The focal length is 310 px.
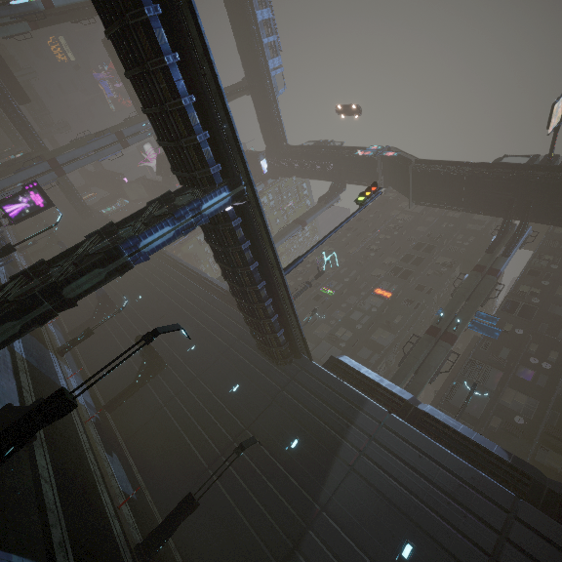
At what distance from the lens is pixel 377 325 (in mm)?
36564

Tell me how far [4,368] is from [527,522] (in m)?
22.1

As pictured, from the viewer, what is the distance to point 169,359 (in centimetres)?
2505

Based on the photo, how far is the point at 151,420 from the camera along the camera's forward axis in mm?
21453

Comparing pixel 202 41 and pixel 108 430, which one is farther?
pixel 108 430

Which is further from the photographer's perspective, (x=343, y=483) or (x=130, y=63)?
(x=343, y=483)

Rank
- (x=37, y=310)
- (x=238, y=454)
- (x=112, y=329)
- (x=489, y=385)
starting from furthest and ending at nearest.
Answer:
(x=112, y=329)
(x=489, y=385)
(x=238, y=454)
(x=37, y=310)

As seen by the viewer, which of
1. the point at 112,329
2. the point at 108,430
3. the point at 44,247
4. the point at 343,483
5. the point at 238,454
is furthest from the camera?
the point at 44,247

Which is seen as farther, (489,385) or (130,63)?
(489,385)

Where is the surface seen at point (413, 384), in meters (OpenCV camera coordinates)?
(9.56, 7.48, 22.94)

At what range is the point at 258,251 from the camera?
1611cm

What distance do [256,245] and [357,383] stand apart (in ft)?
36.3

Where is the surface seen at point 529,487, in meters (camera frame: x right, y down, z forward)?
(10.94, 9.07, 14.15)

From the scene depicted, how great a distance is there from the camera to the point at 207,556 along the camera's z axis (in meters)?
15.0

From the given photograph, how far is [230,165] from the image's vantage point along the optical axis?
13.3 m

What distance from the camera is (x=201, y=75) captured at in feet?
37.1

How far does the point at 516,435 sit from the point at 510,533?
15.0 metres

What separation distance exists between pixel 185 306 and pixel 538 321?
34.8 metres

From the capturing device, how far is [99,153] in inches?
1611

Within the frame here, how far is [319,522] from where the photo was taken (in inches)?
579

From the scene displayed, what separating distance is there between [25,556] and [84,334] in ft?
57.9

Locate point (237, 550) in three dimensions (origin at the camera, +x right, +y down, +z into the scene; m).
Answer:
(-2.03, 12.51, 14.87)

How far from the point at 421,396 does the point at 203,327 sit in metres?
38.2
